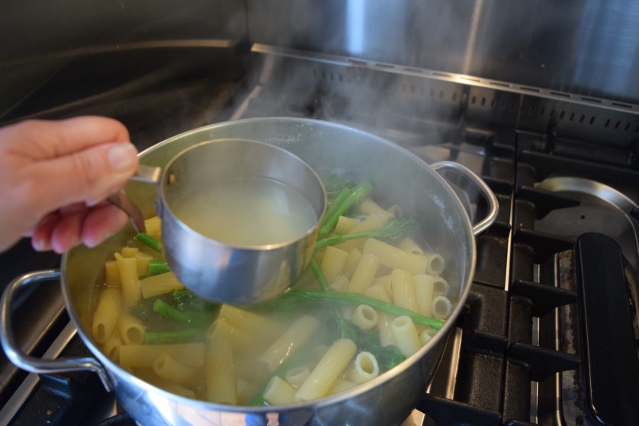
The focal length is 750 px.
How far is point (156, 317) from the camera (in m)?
0.527
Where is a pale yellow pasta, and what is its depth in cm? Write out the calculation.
Location: (158, 350)
Edge pixels: (120, 355), (203, 353)
Size in pixels = √((203 - 120)² + (355 - 353)²) = 83 px
Real size ≈ 5.5 cm
Depth = focal length × real size / size in pixels = 750 × 5.5 / 83 = 49.7 cm
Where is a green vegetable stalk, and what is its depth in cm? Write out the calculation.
Location: (362, 300)
Edge pixels: (289, 291), (443, 321)
Size in pixels = √((443 - 289)² + (321 - 291)²) = 157 px
Real size ≈ 11.1 cm
Depth = focal length × real size / size in pixels = 750 × 11.1 / 157 = 53.0 cm
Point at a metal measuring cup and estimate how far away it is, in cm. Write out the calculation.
Location: (222, 257)
Edge pixels: (141, 165), (297, 277)
Size in pixels = √((297 - 141)² + (277 - 165)²) = 192 px
Real size ≈ 11.5 cm
Depth = focal length × real size / size in pixels = 750 × 11.5 / 192 = 44.9 cm
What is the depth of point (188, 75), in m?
0.707
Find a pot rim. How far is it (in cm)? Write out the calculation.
Location: (323, 400)
Edge pixels: (82, 339), (473, 241)
Size in pixels = √((473 - 82)² + (339 - 241)²) = 403 px
Real size ≈ 22.4 cm
Depth = focal length × real size / size in pixels = 750 × 22.4 / 403 = 41.7 cm
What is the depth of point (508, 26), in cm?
65.9
